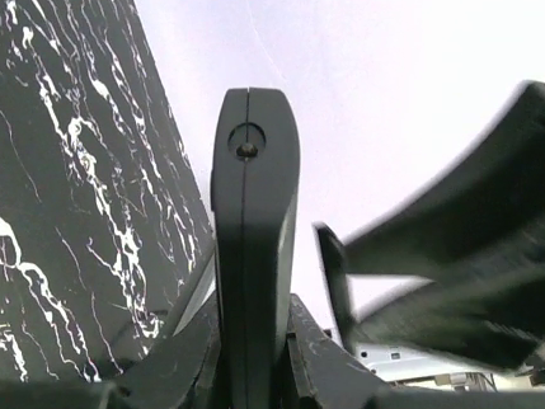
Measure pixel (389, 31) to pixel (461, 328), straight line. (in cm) 55.1 cm
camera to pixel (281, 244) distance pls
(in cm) 7.4 cm
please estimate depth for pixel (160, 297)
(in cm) 50.4 cm
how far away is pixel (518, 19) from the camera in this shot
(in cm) 65.8 cm
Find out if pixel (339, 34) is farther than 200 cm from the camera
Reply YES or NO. NO
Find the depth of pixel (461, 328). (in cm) 21.0 cm
